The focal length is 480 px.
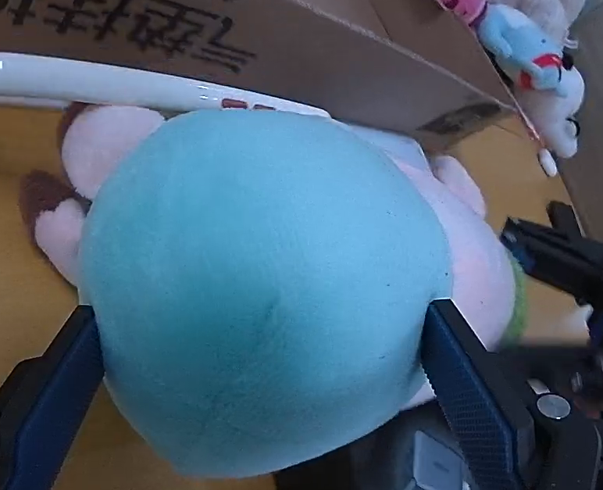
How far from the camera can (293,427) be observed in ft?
0.324

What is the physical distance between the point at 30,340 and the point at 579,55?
1031 mm

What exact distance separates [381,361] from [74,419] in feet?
0.213

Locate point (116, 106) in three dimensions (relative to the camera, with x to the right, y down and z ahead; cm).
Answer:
(-5.1, -3.7, 12.1)

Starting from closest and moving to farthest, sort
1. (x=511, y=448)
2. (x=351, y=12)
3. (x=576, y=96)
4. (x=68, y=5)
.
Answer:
(x=511, y=448) < (x=68, y=5) < (x=351, y=12) < (x=576, y=96)

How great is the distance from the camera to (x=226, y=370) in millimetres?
92

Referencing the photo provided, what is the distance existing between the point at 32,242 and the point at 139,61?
0.289 ft

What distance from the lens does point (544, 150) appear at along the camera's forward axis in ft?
2.510

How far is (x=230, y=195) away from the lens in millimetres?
95

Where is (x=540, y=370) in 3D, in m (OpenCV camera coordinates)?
(0.094, 0.052, 0.168)

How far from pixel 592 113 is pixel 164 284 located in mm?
984

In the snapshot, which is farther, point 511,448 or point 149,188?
point 149,188

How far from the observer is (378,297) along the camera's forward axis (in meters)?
0.099

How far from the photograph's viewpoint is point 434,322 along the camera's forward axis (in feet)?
0.341

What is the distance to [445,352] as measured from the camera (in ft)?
0.321

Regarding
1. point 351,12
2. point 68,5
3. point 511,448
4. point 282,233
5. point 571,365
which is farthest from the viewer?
point 351,12

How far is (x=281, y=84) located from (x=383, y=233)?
15.4 centimetres

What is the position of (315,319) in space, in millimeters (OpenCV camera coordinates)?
(3, 15, 93)

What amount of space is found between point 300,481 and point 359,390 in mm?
101

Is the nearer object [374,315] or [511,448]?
[511,448]

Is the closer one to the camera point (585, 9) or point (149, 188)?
point (149, 188)

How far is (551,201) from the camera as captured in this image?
670 millimetres

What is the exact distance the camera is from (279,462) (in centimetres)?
10.6
